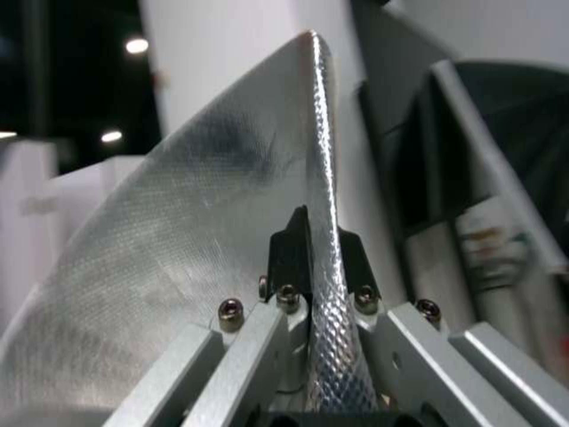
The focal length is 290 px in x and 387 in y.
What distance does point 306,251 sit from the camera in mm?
108

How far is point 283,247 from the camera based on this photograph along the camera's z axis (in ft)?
0.362
